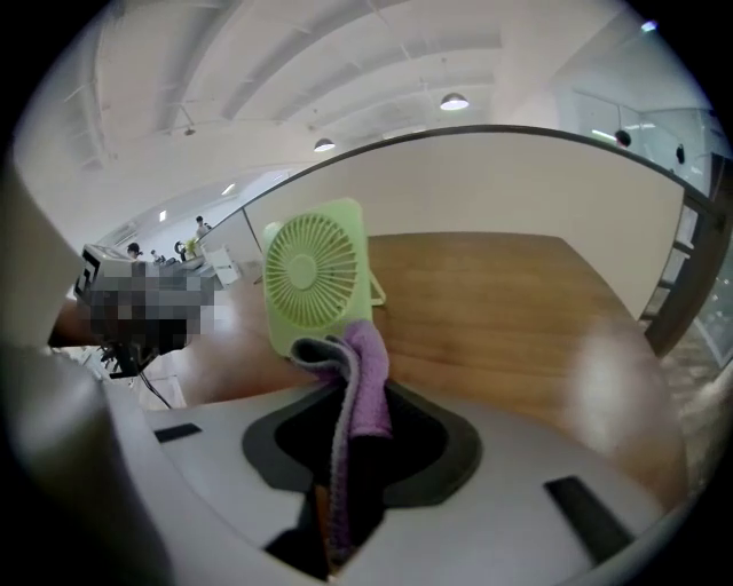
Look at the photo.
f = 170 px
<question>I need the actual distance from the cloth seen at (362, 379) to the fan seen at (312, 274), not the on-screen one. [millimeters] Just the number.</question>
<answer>109</answer>
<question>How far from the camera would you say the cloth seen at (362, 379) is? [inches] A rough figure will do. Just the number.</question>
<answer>4</answer>
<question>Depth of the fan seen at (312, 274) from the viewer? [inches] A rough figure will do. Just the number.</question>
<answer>6</answer>
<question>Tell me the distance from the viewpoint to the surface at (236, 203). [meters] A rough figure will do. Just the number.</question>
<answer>4.20</answer>
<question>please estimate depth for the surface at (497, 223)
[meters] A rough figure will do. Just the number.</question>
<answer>0.37</answer>
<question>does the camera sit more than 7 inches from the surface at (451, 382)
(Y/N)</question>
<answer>N</answer>
